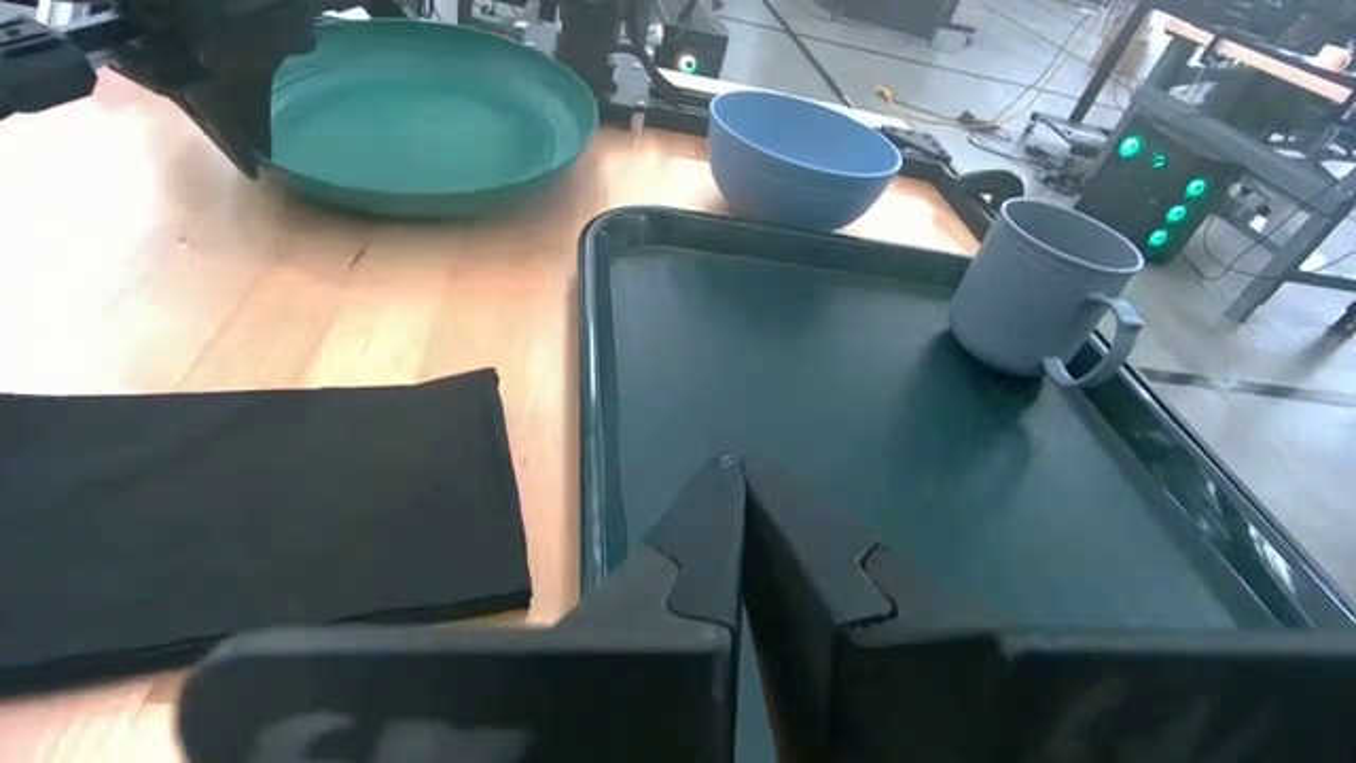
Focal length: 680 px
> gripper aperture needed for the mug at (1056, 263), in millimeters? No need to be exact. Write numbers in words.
one hundred two millimetres
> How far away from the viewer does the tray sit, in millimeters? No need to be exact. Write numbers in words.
four hundred six millimetres
